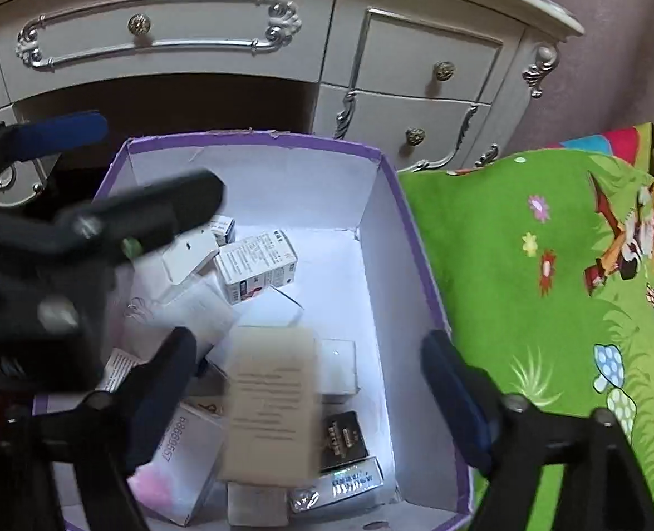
Query: Check which of the spot at (x=529, y=355) and the black small box at (x=347, y=439) is farther from the camera.
Result: The black small box at (x=347, y=439) lies farther out.
Query: Work out whether the silver shiny packet at (x=349, y=486) or the spot at (x=236, y=311) is the more distant one.
Result: It's the spot at (x=236, y=311).
Query: Farther one, the spot at (x=593, y=159) or the spot at (x=415, y=481)?
Result: The spot at (x=593, y=159) sits farther back.
Query: The spot at (x=122, y=247) — depth? Use inches. Roughly is fine.
Result: Somewhere near 3 inches.
Query: Camera-to-spot at (x=486, y=248) range? Use inches. Roughly is fine.
Result: Somewhere near 8 inches.
Query: how far away is the spot at (x=142, y=46) from the camera in this shot
Use inches. Roughly is fine.
Result: I'd estimate 12 inches.
Query: Give an estimate of the distance between the black small box at (x=347, y=439) and the spot at (x=593, y=159). Use inches. Roughly is fine.
Result: roughly 13 inches
Query: In the actual world, the silver shiny packet at (x=349, y=486) is how far from the spot at (x=236, y=311)? Use inches. Roughly is fine.
Result: approx 7 inches
